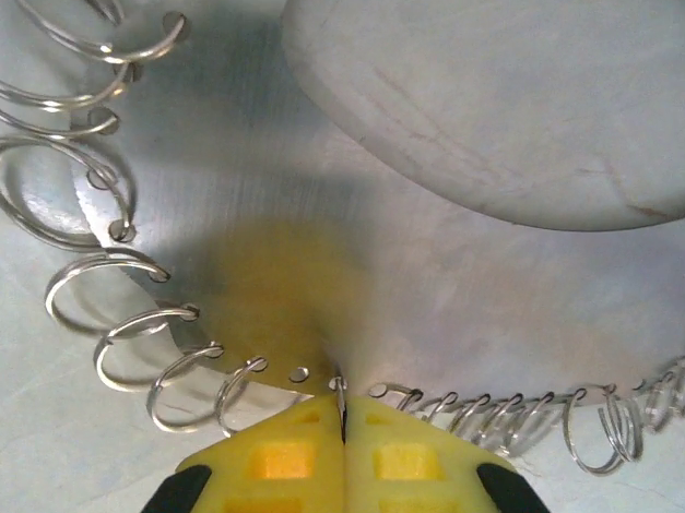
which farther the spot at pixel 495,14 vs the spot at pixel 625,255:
the spot at pixel 625,255
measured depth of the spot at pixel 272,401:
0.103 m
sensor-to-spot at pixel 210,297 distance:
0.089 m
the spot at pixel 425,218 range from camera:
0.092 m
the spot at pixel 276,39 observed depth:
0.072 m
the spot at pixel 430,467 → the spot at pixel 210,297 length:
0.053 m
